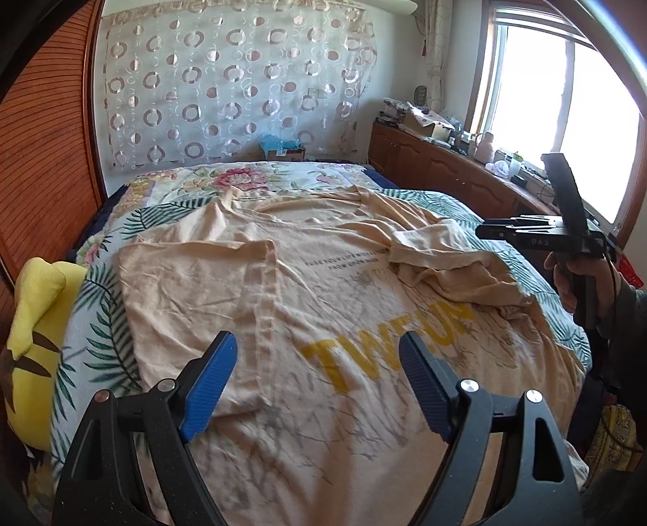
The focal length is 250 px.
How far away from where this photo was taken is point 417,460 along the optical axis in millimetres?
121

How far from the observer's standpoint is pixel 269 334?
0.190 metres

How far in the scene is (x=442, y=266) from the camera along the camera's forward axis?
0.856 feet

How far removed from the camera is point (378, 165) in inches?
82.11

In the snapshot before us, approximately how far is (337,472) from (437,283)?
0.715 ft

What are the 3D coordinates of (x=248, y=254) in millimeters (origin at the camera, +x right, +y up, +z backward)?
(-70, 18, -251)

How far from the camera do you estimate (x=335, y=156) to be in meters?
2.082

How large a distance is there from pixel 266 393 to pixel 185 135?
6.690 feet

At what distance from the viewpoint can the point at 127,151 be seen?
1.381 metres

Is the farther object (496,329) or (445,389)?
(496,329)

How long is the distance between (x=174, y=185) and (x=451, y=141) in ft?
6.079

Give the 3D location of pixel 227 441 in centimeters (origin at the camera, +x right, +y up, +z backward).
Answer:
(-5.6, -10.5, -12.2)

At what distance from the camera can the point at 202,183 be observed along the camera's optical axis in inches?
40.80

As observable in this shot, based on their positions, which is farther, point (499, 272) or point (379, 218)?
point (379, 218)

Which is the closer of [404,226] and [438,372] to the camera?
[438,372]

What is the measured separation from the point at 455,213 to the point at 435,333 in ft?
1.077

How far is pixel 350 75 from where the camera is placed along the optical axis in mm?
1598

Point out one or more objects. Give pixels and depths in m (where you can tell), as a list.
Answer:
- wooden sideboard (445,174): 1.433 m
- yellow plush toy (36,324)
- beige T-shirt (323,316): 0.211 m
